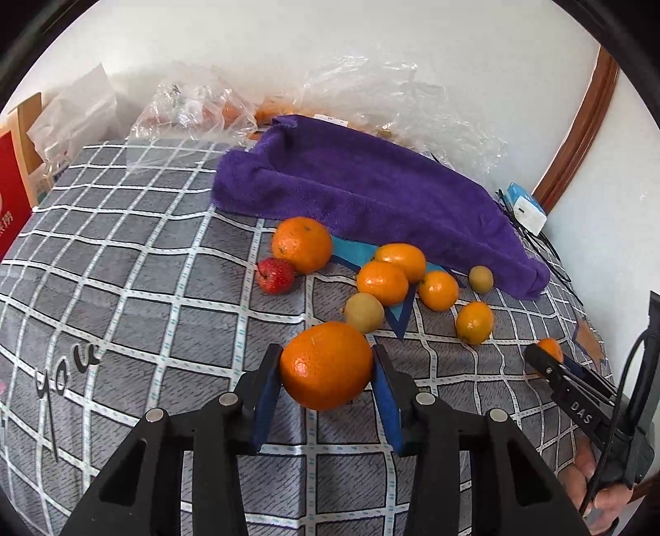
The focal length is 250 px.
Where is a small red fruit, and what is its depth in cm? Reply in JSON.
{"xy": [275, 275], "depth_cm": 15.0}
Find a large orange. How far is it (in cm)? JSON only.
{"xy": [326, 365], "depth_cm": 9.6}
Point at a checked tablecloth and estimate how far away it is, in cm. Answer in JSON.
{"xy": [144, 289], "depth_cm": 13.3}
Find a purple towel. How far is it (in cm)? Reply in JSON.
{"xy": [371, 186], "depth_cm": 27.9}
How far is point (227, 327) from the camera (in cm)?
13.5
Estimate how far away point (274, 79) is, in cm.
34.8
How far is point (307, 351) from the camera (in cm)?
9.9
